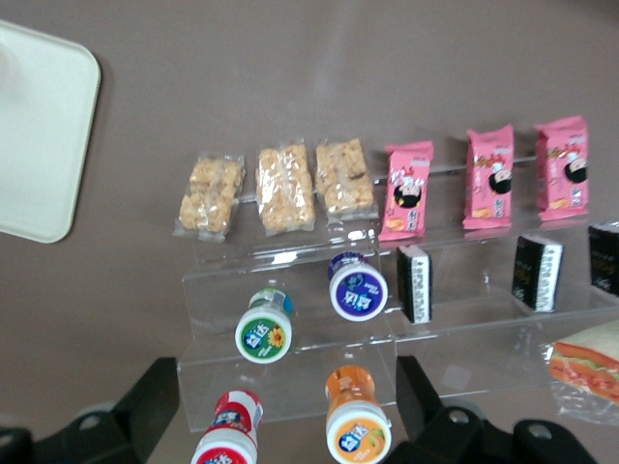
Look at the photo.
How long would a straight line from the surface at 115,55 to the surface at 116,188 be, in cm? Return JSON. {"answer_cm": 17.4}
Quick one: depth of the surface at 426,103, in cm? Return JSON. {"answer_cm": 49.6}
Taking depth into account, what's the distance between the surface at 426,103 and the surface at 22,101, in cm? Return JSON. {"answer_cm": 53.4}
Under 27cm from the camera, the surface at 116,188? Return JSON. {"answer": false}
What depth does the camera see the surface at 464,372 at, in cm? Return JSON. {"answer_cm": 55.0}
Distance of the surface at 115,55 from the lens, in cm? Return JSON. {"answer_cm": 48.2}
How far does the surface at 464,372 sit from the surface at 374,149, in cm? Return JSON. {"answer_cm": 35.4}
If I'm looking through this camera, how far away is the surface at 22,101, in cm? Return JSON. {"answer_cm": 48.7}
